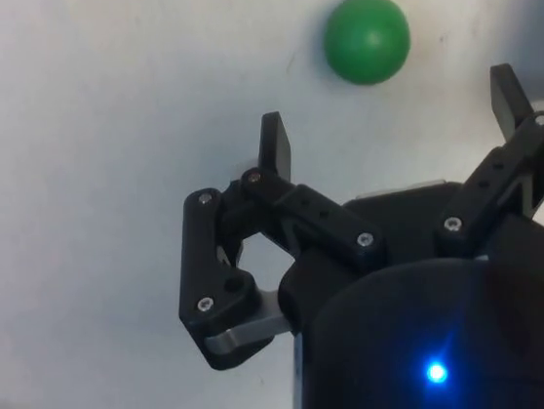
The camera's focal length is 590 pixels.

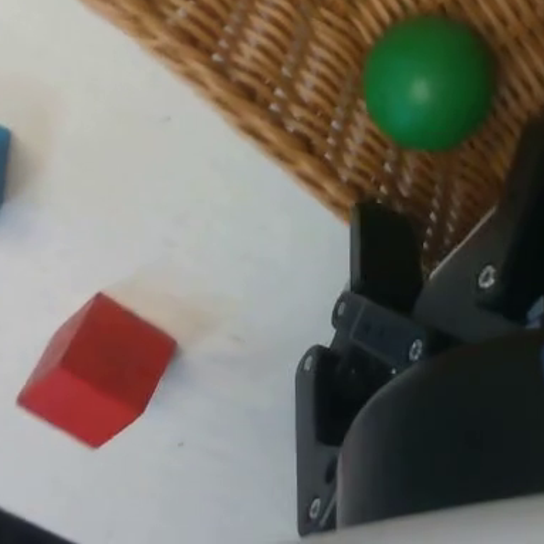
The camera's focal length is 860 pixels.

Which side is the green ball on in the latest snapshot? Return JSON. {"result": "right"}
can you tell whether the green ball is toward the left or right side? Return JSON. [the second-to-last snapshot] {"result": "right"}
